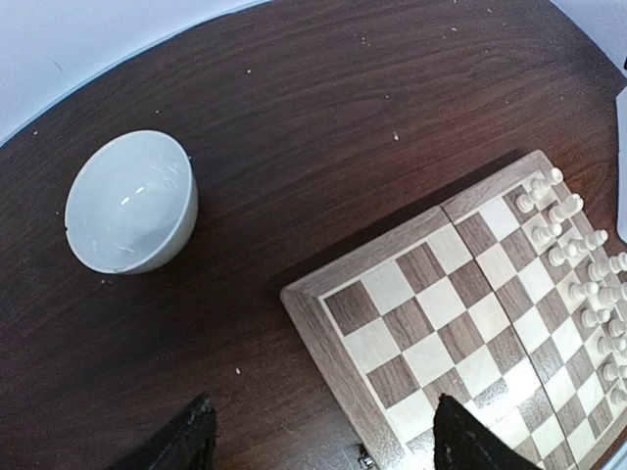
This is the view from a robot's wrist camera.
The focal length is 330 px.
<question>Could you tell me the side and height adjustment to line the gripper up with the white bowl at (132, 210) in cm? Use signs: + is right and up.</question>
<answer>-17.1, +0.8</answer>
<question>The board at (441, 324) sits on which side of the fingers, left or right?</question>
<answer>right</answer>
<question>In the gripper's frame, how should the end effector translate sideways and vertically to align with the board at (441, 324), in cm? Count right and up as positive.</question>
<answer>+8.5, -6.0</answer>
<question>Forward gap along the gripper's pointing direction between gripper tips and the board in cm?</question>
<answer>12.0</answer>
